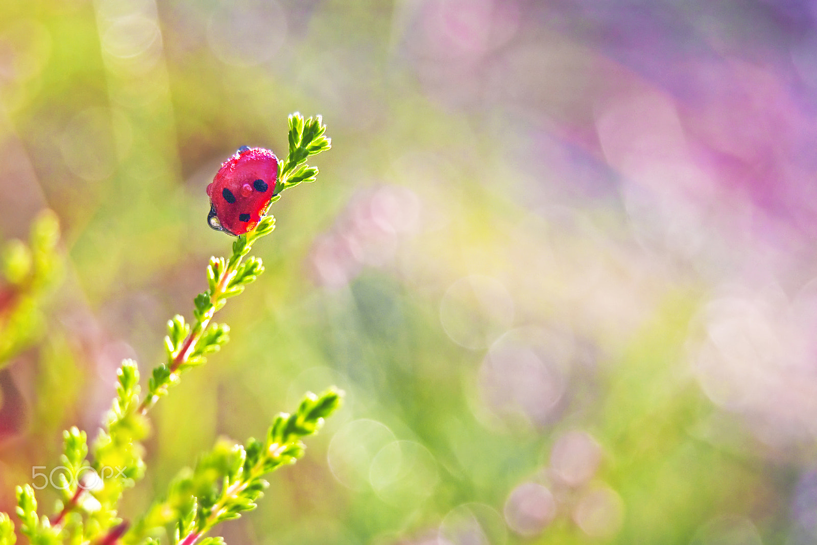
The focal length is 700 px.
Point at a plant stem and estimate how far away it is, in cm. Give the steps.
Position in the image: (198, 328)
Endpoints: (142, 414), (248, 242)
Span in pixels = sqrt((248 - 142)^2 + (414 - 242)^2) = 202 px
Actual span: about 1.2 cm
Distance = focal length * actual span / span in pixels = 700 * 1.2 / 202 = 4.2 cm
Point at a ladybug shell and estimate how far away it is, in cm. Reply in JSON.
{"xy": [242, 189], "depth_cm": 5.4}
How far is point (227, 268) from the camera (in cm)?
4.2
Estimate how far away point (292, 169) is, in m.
0.043
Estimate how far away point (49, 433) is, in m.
0.078
